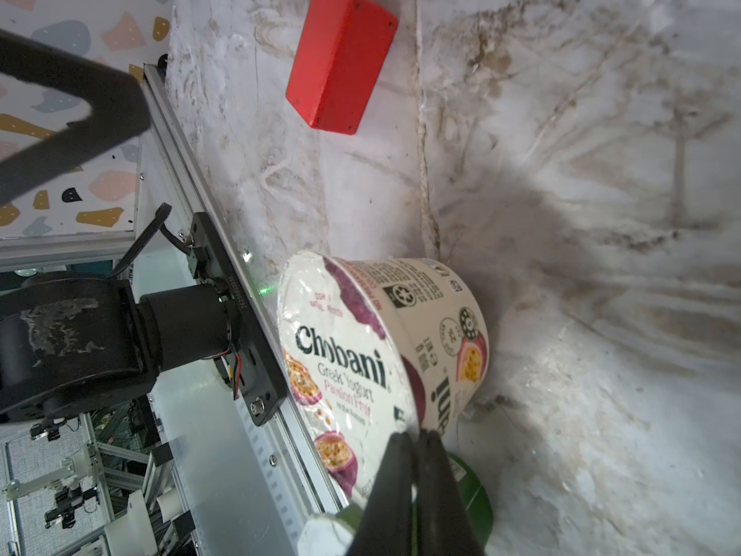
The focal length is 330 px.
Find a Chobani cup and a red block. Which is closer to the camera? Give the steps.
Chobani cup: pixel (379, 323), depth ≈ 9.1 cm
Red block: pixel (350, 27), depth ≈ 14.2 cm
Depths: 9.1 < 14.2
Closer: Chobani cup
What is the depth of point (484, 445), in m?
0.158
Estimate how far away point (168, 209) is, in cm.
30.1
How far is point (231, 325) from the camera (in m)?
0.293
